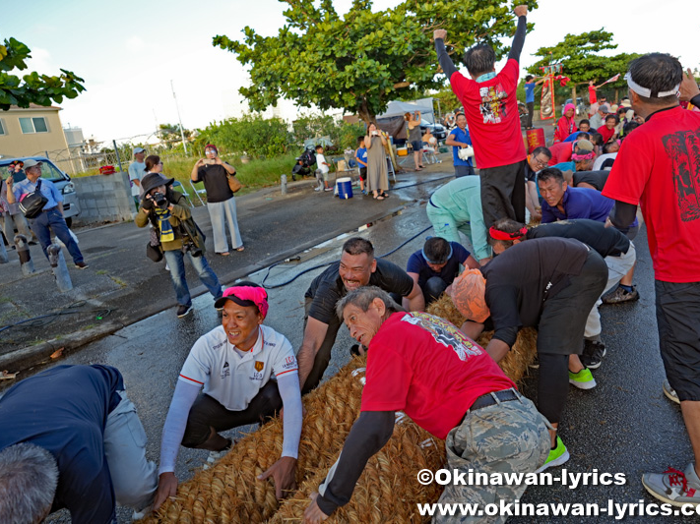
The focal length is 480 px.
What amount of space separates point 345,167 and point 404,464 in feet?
51.1

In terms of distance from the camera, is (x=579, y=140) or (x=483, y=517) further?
(x=579, y=140)

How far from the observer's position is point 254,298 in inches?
115

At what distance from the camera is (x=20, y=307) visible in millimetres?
7327

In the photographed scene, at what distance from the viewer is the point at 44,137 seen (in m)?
32.2

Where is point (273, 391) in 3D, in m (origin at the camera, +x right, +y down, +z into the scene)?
(-0.52, 0.88, 3.26)

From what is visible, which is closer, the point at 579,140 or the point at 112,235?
the point at 579,140

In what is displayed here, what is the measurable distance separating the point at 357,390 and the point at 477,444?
130cm

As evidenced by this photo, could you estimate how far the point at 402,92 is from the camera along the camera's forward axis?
1688cm

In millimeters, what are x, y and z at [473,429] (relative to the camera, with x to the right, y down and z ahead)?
(514, 700, 2020)

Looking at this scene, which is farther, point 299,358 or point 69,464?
point 299,358

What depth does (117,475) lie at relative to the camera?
2.29m

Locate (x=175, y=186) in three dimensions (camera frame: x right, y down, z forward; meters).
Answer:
(-5.28, -2.30, 14.46)

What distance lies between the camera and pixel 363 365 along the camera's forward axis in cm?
354

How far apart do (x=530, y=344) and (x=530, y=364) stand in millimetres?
281

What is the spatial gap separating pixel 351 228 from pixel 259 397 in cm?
721

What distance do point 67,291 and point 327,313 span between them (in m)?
6.15

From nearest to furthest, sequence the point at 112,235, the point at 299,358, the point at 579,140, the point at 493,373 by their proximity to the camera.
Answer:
the point at 493,373 → the point at 299,358 → the point at 579,140 → the point at 112,235

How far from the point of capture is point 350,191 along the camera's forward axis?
13.7 meters

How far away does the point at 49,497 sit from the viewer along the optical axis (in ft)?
5.34

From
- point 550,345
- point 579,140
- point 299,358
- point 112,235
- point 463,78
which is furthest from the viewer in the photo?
point 112,235

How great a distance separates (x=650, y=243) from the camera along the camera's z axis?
8.36ft

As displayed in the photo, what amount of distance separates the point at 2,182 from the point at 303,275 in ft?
22.8
